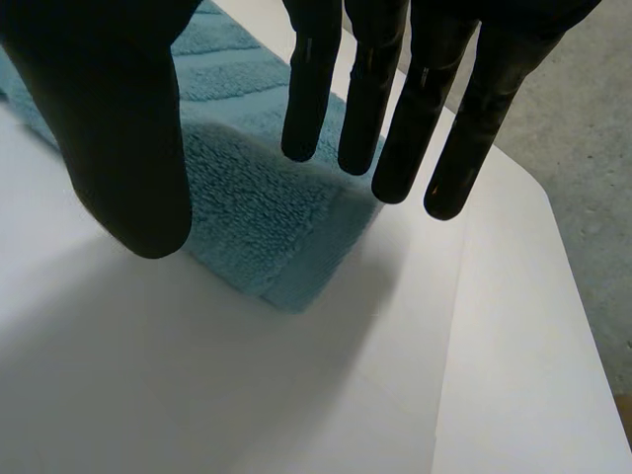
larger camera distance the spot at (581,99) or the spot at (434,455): spot at (581,99)
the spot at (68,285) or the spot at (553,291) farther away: spot at (553,291)
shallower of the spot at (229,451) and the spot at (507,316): spot at (229,451)
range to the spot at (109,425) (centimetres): 9.9
